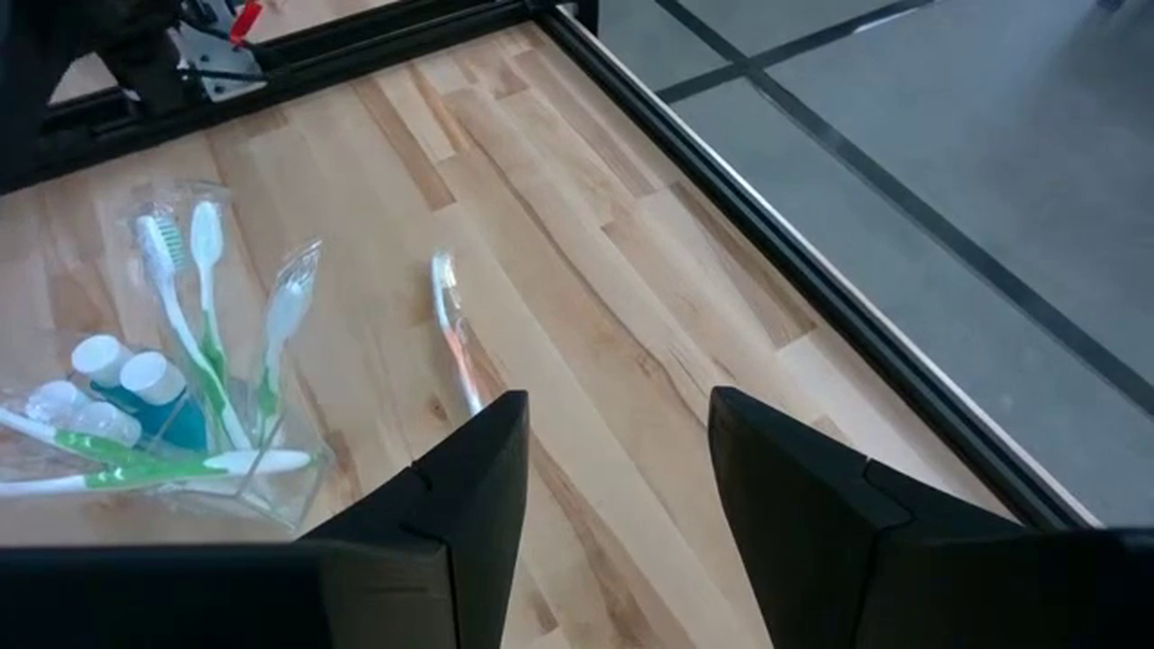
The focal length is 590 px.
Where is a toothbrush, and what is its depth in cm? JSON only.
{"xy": [206, 235], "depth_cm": 28.4}
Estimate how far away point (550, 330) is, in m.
0.429
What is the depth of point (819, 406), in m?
0.398
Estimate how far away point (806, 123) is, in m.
1.813
